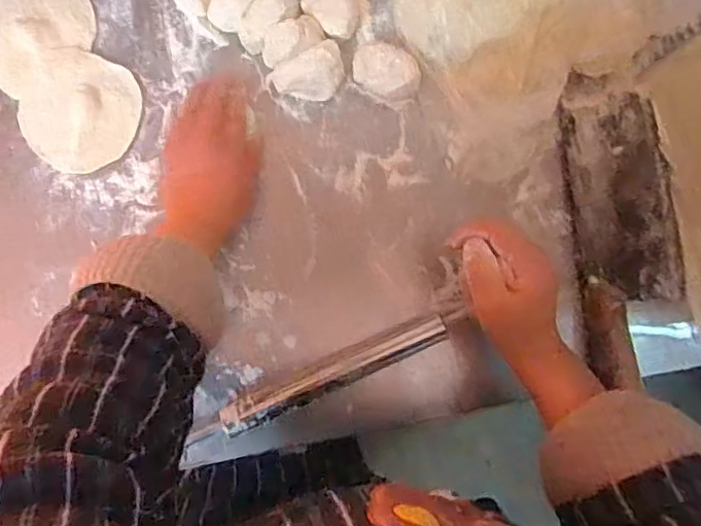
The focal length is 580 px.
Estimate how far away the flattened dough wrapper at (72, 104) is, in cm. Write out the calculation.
Edges: (78, 48), (78, 176)
Actual span ≈ 11.6 cm
Span in the image = 176 - 48 = 128 px
Depth = focal length * actual span / span in the image = 580 * 11.6 / 128 = 52.6 cm
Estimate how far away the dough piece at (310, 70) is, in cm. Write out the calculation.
Edges: (269, 85), (339, 47)
Actual span ≈ 7.3 cm
Span in the image = sqrt((339 - 269)^2 + (85 - 47)^2) = 80 px
Depth = focal length * actual span / span in the image = 580 * 7.3 / 80 = 52.9 cm
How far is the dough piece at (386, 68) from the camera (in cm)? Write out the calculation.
Edges: (352, 71), (421, 71)
Actual span ≈ 6.4 cm
Span in the image = 421 - 352 = 69 px
Depth = focal length * actual span / span in the image = 580 * 6.4 / 69 = 53.8 cm
